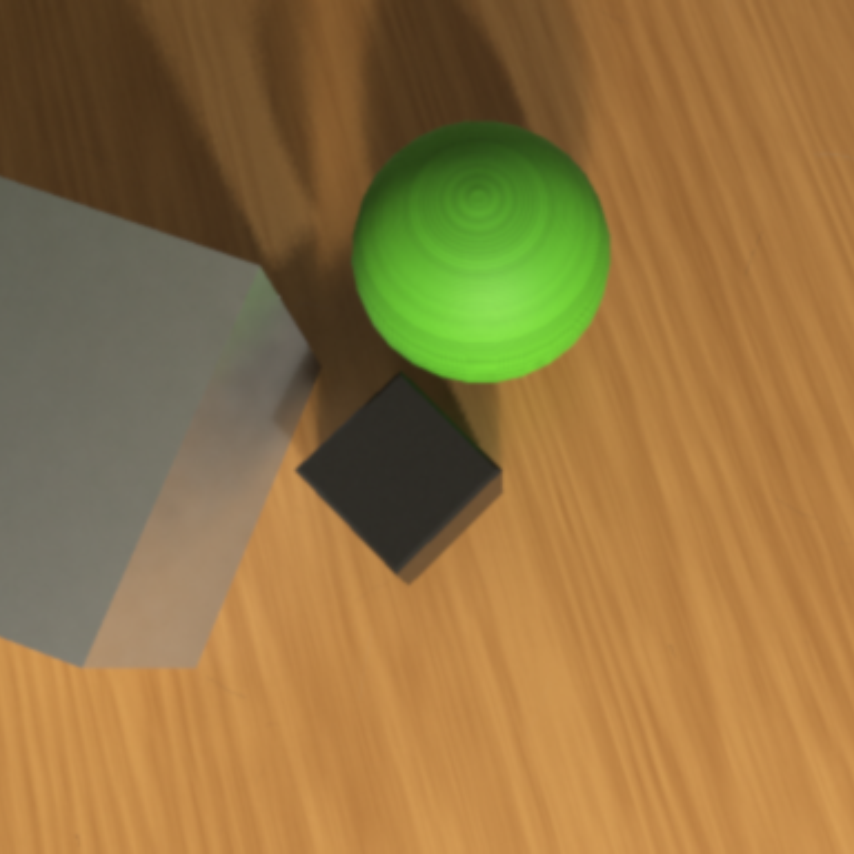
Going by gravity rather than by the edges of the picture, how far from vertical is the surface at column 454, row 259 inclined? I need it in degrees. 65°.
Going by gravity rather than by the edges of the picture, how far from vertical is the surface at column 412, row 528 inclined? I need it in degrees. 90°.
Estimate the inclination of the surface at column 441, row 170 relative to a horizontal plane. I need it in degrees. 22°.
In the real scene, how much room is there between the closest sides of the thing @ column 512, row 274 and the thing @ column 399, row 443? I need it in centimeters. 0.4 cm.
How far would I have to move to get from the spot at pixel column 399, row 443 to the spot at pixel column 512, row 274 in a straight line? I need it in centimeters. 5.1 cm.
